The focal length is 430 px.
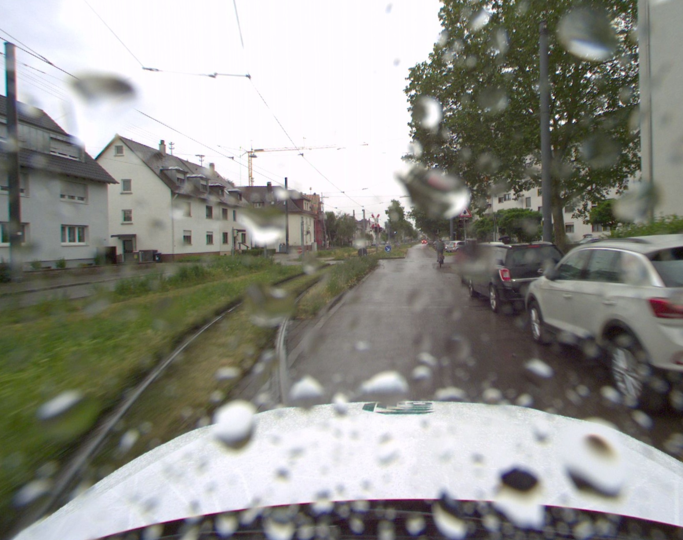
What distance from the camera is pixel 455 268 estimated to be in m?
22.8

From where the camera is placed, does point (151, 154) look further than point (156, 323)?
Yes

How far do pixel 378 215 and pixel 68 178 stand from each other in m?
23.1

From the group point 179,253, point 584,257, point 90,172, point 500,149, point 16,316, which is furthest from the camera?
point 179,253

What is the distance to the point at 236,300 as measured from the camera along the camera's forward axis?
1207 centimetres

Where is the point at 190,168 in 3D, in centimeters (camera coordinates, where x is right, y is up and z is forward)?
(-1734, 1191, 5181)

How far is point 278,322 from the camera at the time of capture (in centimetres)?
836

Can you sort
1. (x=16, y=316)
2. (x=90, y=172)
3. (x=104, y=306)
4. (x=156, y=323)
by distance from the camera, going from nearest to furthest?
(x=156, y=323) < (x=16, y=316) < (x=104, y=306) < (x=90, y=172)

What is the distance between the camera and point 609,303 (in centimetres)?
394

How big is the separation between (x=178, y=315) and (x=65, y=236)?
24432 millimetres

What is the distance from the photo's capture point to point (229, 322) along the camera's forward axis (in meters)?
8.49

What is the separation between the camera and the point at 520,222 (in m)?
45.0

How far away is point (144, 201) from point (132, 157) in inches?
160

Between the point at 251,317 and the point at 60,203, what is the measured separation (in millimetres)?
25305

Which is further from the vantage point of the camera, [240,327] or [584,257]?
[240,327]

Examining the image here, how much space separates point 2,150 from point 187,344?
24.4 m

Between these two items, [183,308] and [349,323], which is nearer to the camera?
[349,323]

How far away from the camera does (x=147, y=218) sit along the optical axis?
4085 centimetres

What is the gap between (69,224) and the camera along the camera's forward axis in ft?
95.4

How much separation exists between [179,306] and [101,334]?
3.52 m

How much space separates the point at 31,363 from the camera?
521 cm

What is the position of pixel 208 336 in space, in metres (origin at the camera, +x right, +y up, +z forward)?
(-2.09, -1.04, 7.31)

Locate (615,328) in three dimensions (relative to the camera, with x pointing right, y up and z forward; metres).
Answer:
(2.79, -0.59, 4.06)
